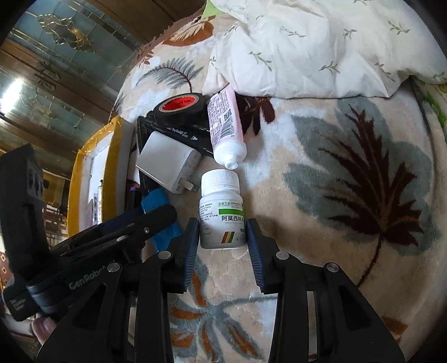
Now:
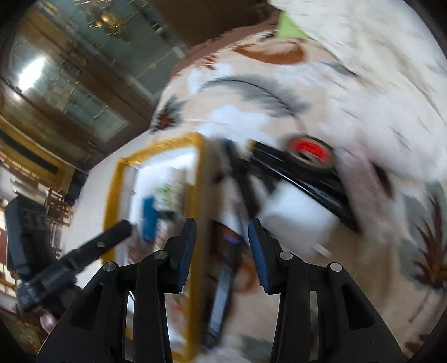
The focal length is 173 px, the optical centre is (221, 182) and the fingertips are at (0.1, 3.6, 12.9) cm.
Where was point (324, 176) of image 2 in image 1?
[198, 121]
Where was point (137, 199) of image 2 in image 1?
[92, 180]
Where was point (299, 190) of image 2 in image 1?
[164, 136]
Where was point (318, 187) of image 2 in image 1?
[184, 130]
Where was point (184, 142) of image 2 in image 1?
[111, 125]
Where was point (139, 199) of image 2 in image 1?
[93, 180]
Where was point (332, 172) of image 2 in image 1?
[203, 115]
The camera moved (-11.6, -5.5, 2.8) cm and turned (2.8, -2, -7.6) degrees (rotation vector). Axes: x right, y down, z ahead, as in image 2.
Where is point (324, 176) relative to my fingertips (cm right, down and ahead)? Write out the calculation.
Same point in image 1: (198, 121)
Lens distortion: too large to triangulate
Depth by eye ≈ 13.9 cm
Right of the camera ≈ 9.4 cm
Down from the camera ≈ -0.5 cm
Offset = (right, down, depth) − fingertips = (9.4, -0.5, 13.9) − (0.1, 3.6, 12.9) = (9.3, -4.1, 1.0) cm
Between the fingers? no
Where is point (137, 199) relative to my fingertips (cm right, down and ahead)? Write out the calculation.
Same point in image 1: (92, 180)
Lens distortion: too large to triangulate
Depth by eye ≈ 27.8 cm
Right of the camera ≈ -14.9 cm
Down from the camera ≈ 2.9 cm
Offset = (right, down, depth) − fingertips = (-14.9, 2.9, 27.8) − (0.1, 3.6, 12.9) = (-15.0, -0.7, 14.9) cm
Between the fingers? no
